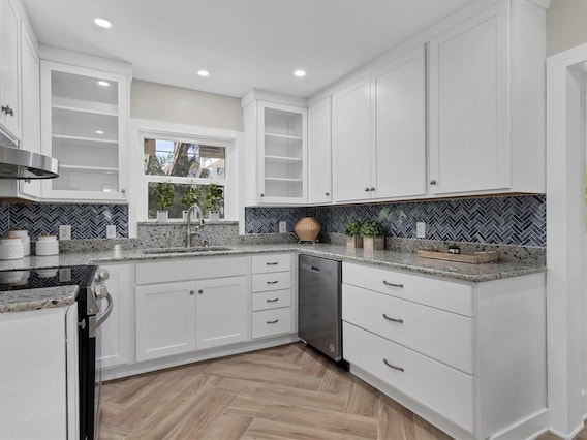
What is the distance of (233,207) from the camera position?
360 centimetres

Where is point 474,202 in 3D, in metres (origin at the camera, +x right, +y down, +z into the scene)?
(1.25, -0.12, 2.41)

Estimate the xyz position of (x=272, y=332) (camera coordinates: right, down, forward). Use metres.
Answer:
(-0.19, 1.00, 3.07)

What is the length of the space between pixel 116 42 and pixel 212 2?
2.94 feet

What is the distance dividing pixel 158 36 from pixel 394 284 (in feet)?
7.48

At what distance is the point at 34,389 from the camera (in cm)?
111

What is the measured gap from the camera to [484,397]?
171cm

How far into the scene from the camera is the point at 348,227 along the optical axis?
10.2 ft

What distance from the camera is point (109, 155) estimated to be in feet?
9.30

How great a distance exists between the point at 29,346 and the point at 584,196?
2674mm

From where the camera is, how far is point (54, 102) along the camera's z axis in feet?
8.64

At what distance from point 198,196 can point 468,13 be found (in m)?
2.60

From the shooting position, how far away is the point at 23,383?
3.61 feet

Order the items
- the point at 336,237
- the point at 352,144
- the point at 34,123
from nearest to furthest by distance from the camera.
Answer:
the point at 34,123 < the point at 352,144 < the point at 336,237

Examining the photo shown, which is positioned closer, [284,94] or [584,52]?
[584,52]

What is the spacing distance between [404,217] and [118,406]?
2.49 m

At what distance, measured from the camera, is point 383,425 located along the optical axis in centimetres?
198

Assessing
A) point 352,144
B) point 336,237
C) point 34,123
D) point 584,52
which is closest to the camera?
point 584,52

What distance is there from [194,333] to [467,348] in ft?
6.39

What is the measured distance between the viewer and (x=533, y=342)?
6.22 feet

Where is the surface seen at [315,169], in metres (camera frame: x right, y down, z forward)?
(0.22, -0.50, 3.45)

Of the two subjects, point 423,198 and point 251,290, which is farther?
point 251,290

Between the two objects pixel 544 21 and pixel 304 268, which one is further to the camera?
pixel 304 268
